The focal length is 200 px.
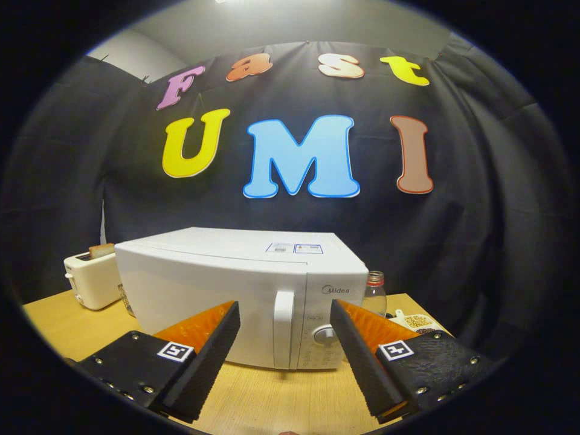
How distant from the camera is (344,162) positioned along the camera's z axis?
54.8 centimetres

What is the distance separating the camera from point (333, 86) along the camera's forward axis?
554 millimetres

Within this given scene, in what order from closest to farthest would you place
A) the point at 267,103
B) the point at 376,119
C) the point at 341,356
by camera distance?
the point at 341,356, the point at 376,119, the point at 267,103

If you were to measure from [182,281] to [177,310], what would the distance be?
0.216 feet

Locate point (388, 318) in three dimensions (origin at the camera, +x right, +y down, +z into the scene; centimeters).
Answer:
(25.1, 28.7, 39.2)

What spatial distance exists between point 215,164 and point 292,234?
1.344 ft

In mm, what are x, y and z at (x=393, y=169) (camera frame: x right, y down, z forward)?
(310, -169, 526)

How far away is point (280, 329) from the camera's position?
18.4cm

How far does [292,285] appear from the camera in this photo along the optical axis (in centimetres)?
20.3

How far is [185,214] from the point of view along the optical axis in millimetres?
645

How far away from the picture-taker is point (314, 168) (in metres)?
0.566

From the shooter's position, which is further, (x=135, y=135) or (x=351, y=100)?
(x=135, y=135)

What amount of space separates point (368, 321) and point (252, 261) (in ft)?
0.506

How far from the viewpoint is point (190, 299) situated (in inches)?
8.57

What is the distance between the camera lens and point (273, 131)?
0.592 metres

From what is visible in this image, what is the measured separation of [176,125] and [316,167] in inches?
25.03

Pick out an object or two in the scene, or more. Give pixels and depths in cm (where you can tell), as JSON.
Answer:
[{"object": "red cap", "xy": [376, 282], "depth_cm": 24.5}, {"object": "wooden table", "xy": [270, 399]}, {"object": "round knob", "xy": [325, 334], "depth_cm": 20.4}, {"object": "white microwave", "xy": [234, 284], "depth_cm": 20.8}, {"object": "white toaster", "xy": [90, 280]}]

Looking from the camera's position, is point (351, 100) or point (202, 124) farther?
point (202, 124)
